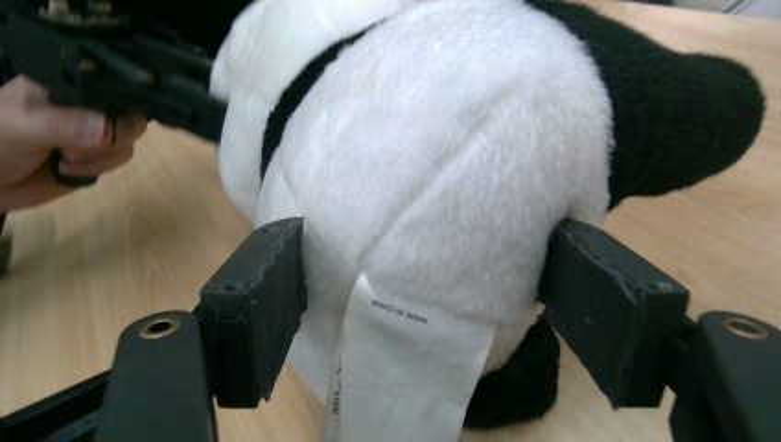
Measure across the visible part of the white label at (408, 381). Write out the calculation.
True size ~ 3.7 cm
Opposite edges: (338, 356), (466, 402)
Apparent size = sqrt((466 - 338)**2 + (402 - 356)**2) = 136 px
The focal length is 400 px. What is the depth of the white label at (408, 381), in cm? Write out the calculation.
Distance from the camera = focal length * true size / apparent size = 400 * 3.7 / 136 = 10.9 cm
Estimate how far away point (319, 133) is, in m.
0.119
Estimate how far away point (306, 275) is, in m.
0.103
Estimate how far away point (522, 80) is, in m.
0.099
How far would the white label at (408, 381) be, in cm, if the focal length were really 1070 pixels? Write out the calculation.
Distance from the camera = focal length * true size / apparent size = 1070 * 3.7 / 136 = 29.1 cm
